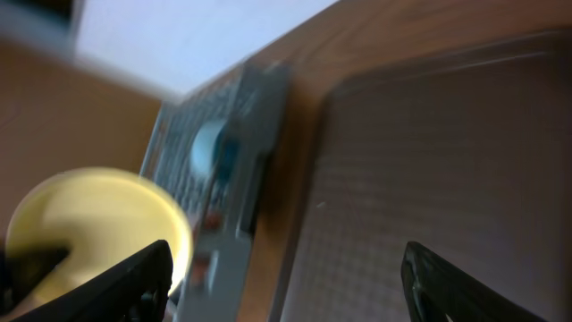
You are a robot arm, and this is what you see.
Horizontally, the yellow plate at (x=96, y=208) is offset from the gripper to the left.
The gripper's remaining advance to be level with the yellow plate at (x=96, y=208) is 21 centimetres.
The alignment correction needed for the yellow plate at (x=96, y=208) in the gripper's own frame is 22 centimetres to the left and 12 centimetres down.
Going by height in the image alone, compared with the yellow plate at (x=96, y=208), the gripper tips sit lower.
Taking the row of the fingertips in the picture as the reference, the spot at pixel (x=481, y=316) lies below it.
